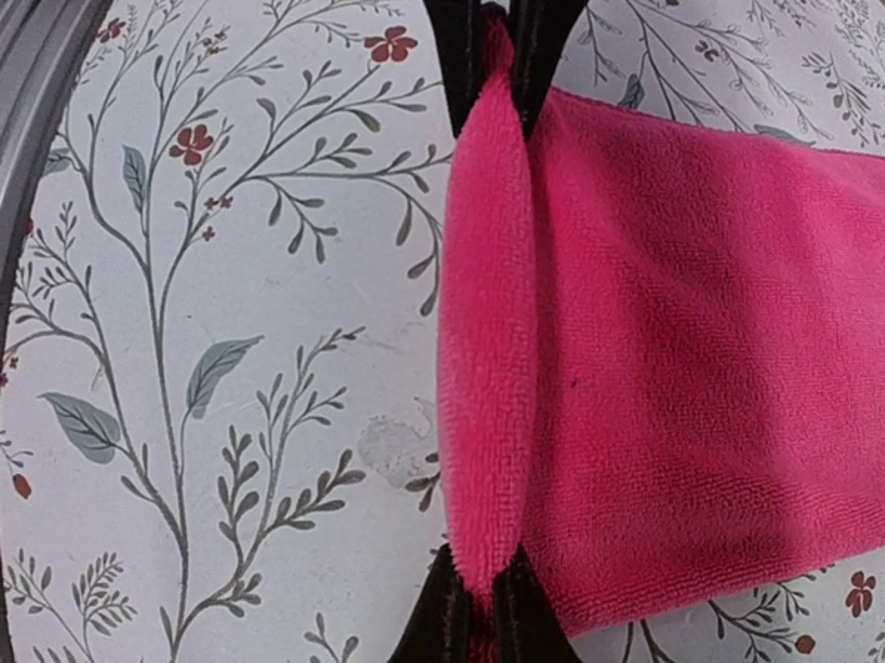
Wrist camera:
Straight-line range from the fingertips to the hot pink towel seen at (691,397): 6.9 cm.
